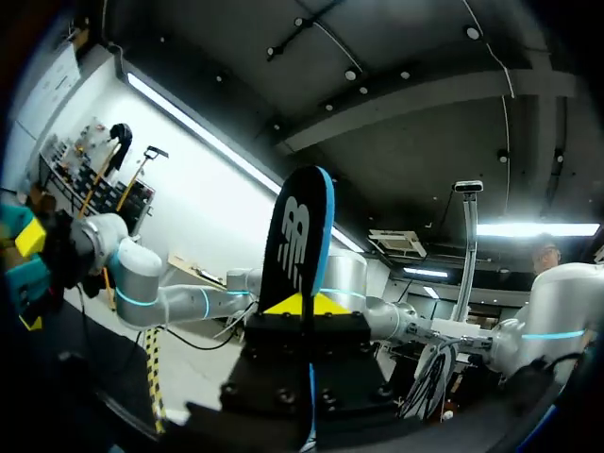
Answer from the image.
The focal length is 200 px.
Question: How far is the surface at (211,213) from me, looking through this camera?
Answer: About 2.8 m

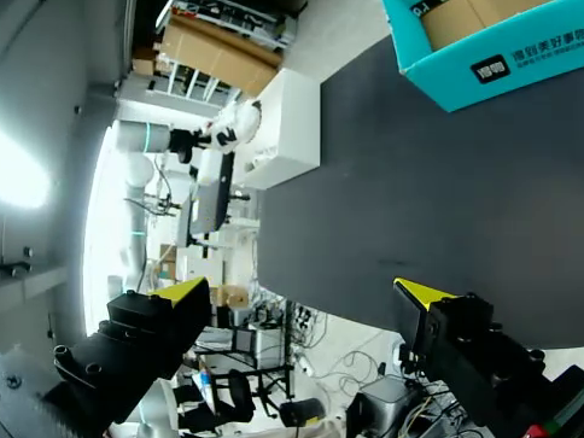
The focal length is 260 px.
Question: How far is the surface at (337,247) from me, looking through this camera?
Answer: About 0.6 m

